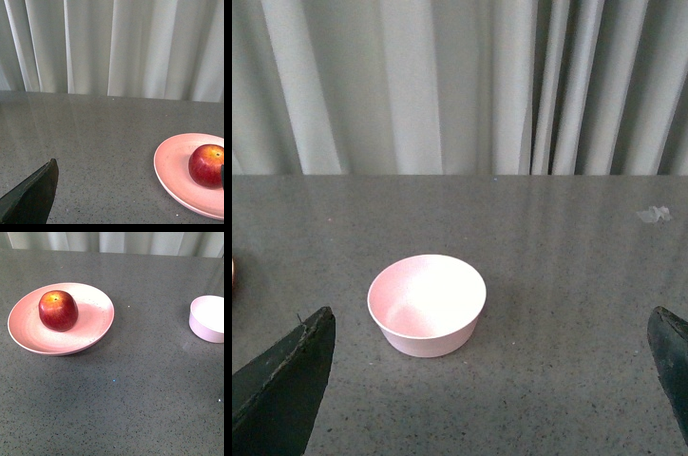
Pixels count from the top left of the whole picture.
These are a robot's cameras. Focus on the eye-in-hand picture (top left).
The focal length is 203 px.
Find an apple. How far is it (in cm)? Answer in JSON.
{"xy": [208, 163], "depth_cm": 35.2}
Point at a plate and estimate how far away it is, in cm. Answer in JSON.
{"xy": [180, 173], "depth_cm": 41.5}
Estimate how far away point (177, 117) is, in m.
0.620
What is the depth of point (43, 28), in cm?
64.2
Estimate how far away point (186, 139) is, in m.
0.492
